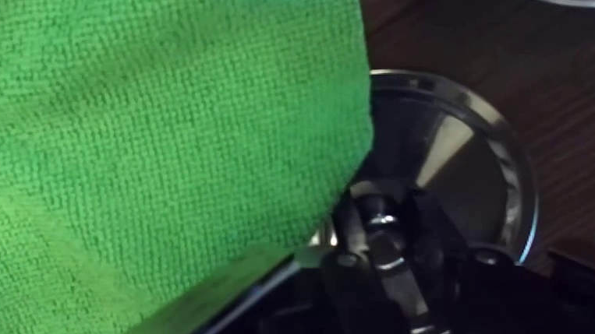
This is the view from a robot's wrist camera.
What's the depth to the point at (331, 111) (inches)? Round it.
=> 6in
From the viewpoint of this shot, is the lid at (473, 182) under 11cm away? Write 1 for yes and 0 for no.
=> 0
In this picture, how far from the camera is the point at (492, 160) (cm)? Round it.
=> 17cm
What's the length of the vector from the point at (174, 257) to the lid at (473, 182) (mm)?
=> 93mm
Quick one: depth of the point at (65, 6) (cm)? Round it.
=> 14cm
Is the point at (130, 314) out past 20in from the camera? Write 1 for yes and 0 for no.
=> 0
